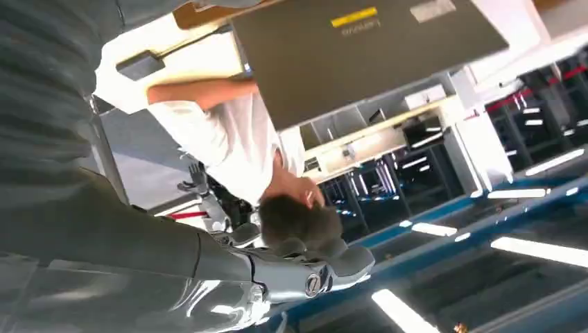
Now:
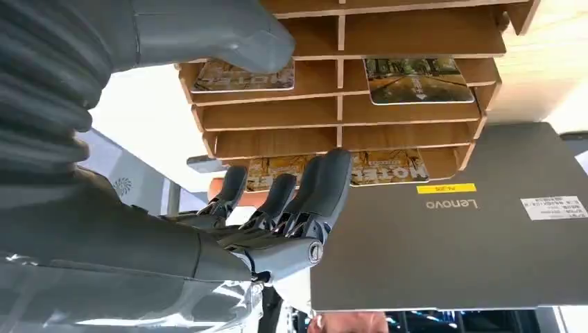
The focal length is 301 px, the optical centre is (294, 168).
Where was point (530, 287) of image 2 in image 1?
[424, 66]
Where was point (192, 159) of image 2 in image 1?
[122, 65]
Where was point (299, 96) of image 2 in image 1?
out of view
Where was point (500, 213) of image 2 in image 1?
[397, 24]
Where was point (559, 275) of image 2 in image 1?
[441, 53]
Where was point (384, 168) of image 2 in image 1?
out of view
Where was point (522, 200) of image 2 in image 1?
[411, 10]
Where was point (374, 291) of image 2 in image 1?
[319, 104]
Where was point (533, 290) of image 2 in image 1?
[426, 67]
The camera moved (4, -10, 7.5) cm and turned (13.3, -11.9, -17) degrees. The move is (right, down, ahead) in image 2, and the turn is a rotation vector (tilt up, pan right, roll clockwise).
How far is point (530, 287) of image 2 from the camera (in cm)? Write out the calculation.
Match in image 1: (424, 66)
Lens distortion: small
With the camera's turn undone = (424, 66) rotated by (-13.3, 11.9, 17) degrees = (516, 186)
Parallax in y = 186 - 287 = -101 px
Pixels from centre = 186 - 168 = 18 px
Depth = (focal length * move down - pixels from centre * move ahead) / parallax = (301 * (-10) - 18 * 7.5) / (-101) = (-3010 - 135) / (-101) = -3145 / (-101) = 31.1 cm
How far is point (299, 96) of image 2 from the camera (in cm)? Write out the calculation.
Match in image 1: out of view, so can't triangulate
Depth by eye ≈ 19.7 cm
